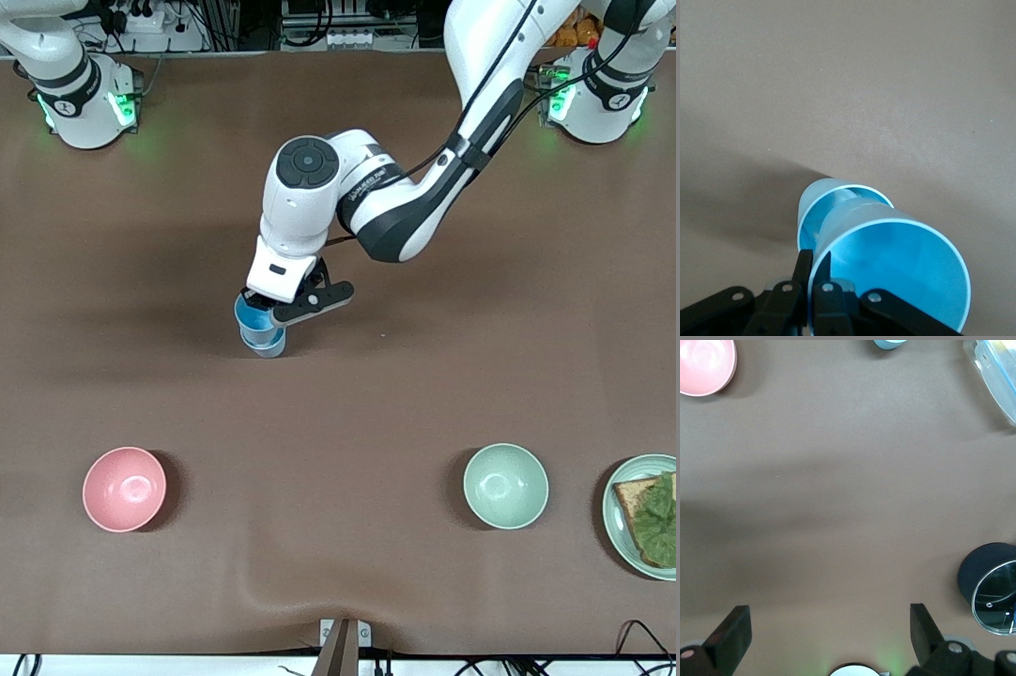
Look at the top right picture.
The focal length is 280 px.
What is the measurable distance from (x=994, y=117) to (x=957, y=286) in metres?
0.232

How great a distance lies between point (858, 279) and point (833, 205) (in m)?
0.088

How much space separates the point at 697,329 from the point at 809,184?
18.4 centimetres

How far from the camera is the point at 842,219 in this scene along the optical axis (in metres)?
0.154

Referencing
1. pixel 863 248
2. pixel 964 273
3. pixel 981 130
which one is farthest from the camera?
pixel 981 130

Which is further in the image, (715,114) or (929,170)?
(929,170)

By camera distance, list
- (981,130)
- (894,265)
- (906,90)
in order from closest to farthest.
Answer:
(894,265), (906,90), (981,130)

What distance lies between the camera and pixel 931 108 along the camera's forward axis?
29.3 centimetres

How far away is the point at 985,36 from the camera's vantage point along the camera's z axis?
0.297m

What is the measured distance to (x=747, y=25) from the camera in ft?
0.771

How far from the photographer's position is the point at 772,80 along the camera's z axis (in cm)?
24.7

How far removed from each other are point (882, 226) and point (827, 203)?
7.5 cm

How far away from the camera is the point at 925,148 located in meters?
0.297

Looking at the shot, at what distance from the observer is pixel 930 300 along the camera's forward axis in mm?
155

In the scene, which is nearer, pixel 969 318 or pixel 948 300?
pixel 948 300

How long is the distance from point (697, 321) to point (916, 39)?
282 millimetres

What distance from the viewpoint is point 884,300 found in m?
0.109

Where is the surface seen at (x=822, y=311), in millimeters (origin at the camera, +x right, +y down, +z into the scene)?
(-9, 49, 96)

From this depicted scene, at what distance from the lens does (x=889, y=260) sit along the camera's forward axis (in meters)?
0.199

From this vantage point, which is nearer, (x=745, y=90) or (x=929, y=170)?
(x=745, y=90)

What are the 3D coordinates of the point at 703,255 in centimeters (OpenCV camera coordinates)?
(-13.3, 8.1, 25.2)

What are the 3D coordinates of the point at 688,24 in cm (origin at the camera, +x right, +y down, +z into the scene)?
(-13.0, -11.8, 22.3)

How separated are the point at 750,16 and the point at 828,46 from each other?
0.071 meters
